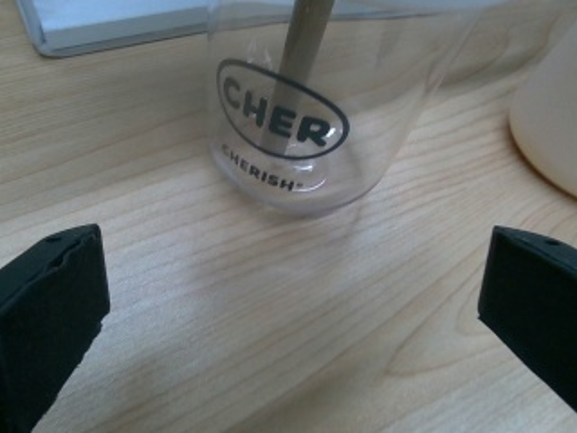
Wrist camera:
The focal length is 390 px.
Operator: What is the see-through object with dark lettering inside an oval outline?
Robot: It is a clear cup with a straw-like stick in it.
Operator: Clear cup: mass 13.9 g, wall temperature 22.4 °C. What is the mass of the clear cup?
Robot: The clear cup has a mass of 13.9 g.
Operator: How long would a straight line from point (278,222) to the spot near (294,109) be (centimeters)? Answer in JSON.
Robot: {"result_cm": 5.1}
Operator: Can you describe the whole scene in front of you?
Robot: A transparent cup with dark printed lettering and a brownish stick inside stands on a pale wood-grain surface. Part of a flat, light-coloured item lies behind it at the upper left, and a pale rounded object is partly visible at the right edge. Your two dark gripper fingers reach in from the left and right sides.
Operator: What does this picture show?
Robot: It shows a clear cup printed with the word CHER on a light wood-grain surface, with your two dark gripper fingers in front.
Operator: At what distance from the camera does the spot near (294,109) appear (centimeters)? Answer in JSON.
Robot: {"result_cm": 10.5}
